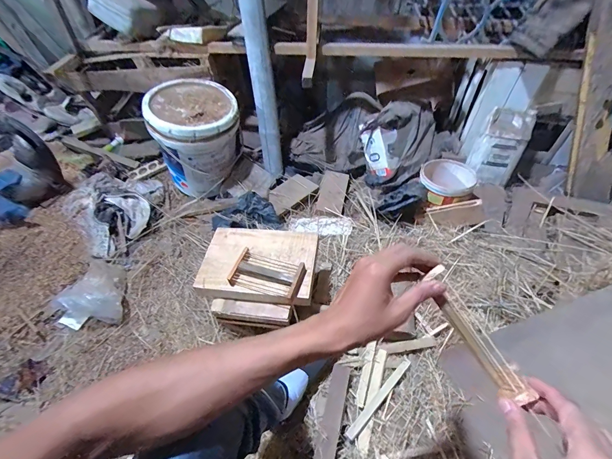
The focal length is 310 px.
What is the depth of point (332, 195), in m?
1.223
